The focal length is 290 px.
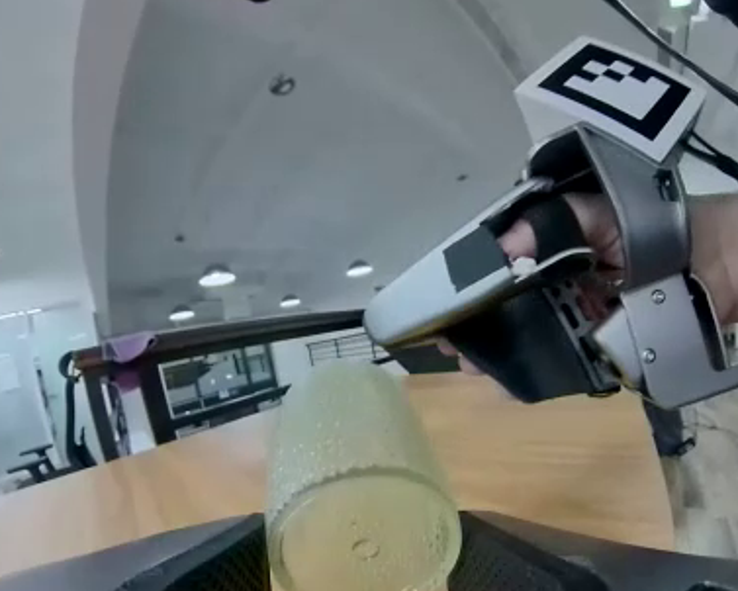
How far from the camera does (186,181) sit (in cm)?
322.8

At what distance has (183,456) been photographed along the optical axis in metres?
0.42

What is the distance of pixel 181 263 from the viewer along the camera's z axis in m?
4.67

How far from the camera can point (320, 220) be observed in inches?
195.39

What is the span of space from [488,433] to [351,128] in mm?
3712

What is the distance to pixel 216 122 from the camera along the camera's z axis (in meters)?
2.69

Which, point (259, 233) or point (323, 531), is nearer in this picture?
point (323, 531)

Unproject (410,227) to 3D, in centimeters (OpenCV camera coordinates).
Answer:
(80.6, -134.4, 597.0)

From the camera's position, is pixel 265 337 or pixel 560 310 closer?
pixel 560 310

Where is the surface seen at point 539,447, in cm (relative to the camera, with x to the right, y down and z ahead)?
(19.4, 15.9, 27.5)

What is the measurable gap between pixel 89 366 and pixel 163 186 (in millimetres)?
3479

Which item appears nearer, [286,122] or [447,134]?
[286,122]

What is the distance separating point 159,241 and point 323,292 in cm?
334.1

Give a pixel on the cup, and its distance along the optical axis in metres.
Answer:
(351, 496), 0.061 metres

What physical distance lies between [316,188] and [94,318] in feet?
12.66

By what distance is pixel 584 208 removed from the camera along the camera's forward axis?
118 mm

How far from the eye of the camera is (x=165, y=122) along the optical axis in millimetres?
2428

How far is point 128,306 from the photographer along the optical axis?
4.79 m
